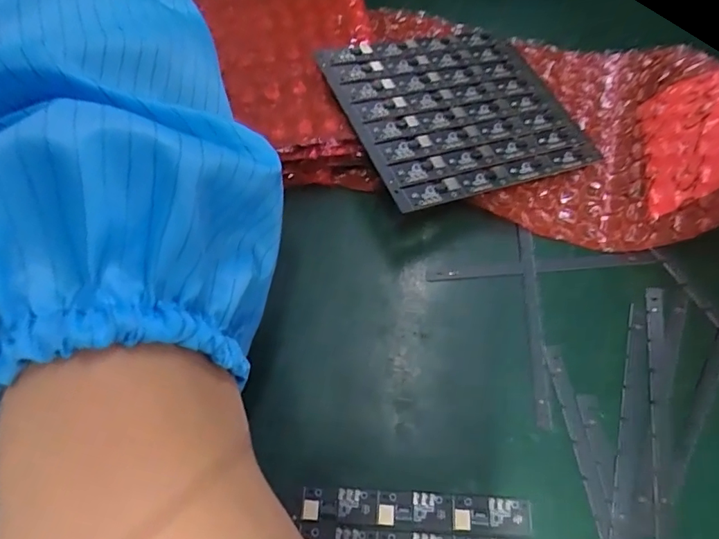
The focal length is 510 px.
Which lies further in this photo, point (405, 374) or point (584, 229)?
point (584, 229)

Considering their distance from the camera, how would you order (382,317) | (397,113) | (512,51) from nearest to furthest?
1. (382,317)
2. (397,113)
3. (512,51)

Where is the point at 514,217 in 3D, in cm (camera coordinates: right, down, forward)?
(6.6, -2.2, 21.9)

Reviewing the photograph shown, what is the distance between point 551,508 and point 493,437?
0.028 m

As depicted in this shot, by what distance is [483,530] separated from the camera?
0.552 feet

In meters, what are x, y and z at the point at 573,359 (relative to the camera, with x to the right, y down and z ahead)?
(0.081, 0.034, 0.194)

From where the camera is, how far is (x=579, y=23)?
1.431ft

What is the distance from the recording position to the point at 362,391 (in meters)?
0.193

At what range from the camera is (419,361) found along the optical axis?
7.72 inches

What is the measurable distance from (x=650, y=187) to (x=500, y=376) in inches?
4.17

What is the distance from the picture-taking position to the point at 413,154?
0.215 metres

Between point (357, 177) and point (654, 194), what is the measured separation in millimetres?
126

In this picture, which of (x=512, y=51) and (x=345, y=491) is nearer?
(x=345, y=491)

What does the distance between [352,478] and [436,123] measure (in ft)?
0.494

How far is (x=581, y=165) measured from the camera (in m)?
0.235

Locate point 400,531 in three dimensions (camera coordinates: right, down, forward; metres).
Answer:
(0.014, 0.086, 0.169)

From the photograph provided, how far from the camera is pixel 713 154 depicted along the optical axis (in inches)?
7.72

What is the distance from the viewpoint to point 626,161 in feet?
0.762

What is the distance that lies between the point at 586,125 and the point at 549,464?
15.9 centimetres

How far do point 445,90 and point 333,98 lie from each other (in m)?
0.053

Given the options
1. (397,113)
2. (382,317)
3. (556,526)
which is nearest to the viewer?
(556,526)

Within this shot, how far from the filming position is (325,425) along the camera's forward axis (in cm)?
18.6
